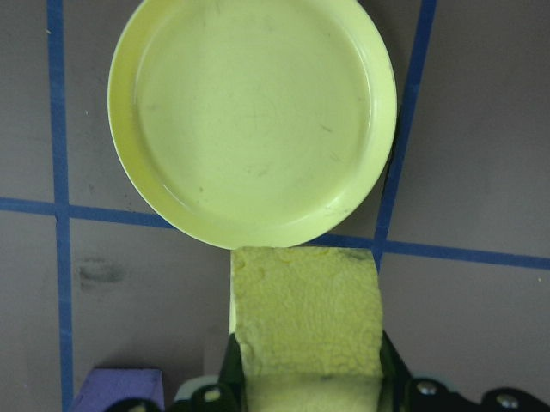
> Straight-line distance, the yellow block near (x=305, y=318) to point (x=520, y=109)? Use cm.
23.8 cm.
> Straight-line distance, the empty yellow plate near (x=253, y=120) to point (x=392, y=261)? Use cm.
15.2 cm.
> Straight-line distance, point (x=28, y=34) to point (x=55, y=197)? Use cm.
11.0 cm.
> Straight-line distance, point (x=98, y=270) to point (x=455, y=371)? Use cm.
30.8 cm.
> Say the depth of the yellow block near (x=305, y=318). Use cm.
14.1 cm.
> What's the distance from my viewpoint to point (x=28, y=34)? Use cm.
25.4 cm.
